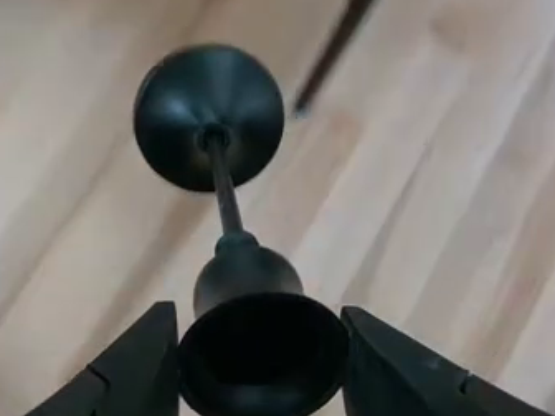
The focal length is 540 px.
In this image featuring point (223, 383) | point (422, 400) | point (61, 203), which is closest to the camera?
point (422, 400)

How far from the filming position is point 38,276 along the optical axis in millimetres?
332

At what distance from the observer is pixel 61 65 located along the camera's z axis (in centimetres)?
36.1

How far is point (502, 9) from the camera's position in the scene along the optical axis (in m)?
0.437

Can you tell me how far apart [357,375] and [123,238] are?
280 mm

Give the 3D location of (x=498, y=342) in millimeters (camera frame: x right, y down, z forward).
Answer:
(152, 94, 385)

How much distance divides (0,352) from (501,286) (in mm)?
343

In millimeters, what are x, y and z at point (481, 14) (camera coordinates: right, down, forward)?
(153, -147, 433)

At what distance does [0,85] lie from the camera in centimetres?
35.0

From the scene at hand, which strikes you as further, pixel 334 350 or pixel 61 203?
pixel 61 203

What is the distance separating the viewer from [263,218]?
1.209 ft

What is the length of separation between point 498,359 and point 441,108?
18.3cm

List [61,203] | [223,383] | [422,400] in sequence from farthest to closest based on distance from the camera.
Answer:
1. [61,203]
2. [223,383]
3. [422,400]

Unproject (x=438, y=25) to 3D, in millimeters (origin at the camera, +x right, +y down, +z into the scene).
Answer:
(119, -137, 424)

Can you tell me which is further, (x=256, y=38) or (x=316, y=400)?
(x=256, y=38)

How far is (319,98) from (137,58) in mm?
132

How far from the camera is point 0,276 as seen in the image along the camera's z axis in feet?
1.073

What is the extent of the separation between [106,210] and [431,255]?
0.228m

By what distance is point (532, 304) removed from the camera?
1.297 ft

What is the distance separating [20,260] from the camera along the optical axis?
1.087ft

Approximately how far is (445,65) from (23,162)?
1.022ft

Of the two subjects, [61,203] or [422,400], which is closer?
[422,400]

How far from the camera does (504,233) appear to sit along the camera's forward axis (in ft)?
1.318
